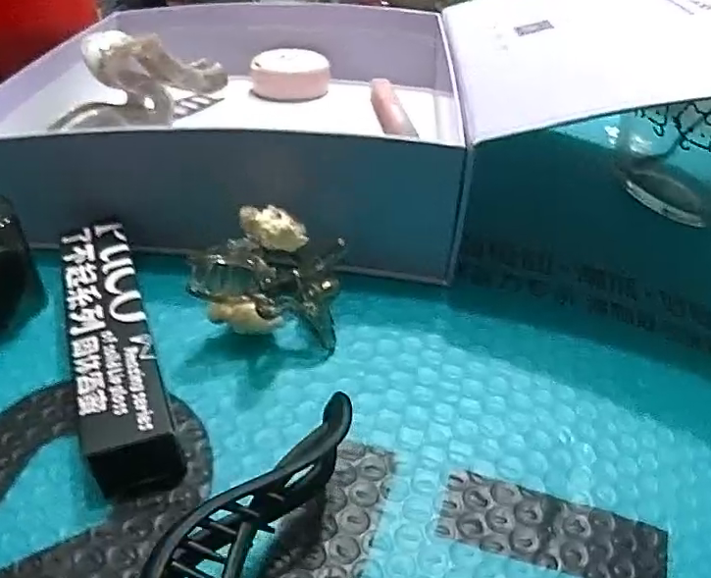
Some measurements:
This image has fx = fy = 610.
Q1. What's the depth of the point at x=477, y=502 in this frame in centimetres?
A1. 15.7

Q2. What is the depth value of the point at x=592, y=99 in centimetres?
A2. 19.0

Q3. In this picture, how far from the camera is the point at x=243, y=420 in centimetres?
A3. 17.3

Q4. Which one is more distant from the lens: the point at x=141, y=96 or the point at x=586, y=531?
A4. point at x=141, y=96

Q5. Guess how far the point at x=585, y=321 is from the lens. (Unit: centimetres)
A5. 22.4

